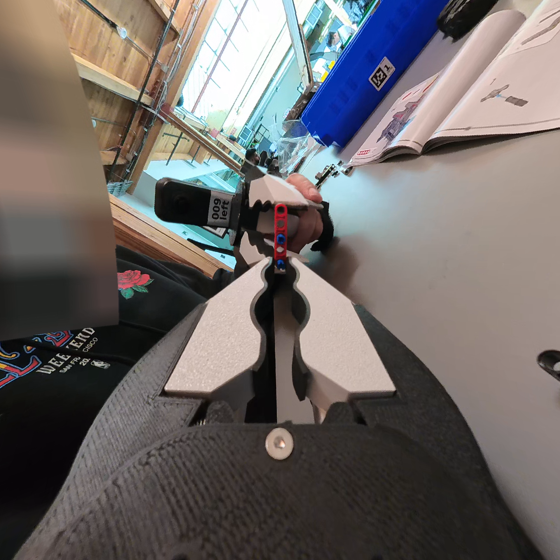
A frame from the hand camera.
**Which is the closer of the two, the surface at 535,434 or the surface at 165,9?**
The surface at 535,434

**Can you estimate how far the surface at 476,116 is from the surface at 369,389?**
22.2 cm

**Does the surface at 369,389 fall at a range of less than 3.3 cm from the camera?**
No

**what depth is the surface at 275,201 at**
16.7 cm

**What's the depth to the surface at 297,240?**
25.3 cm

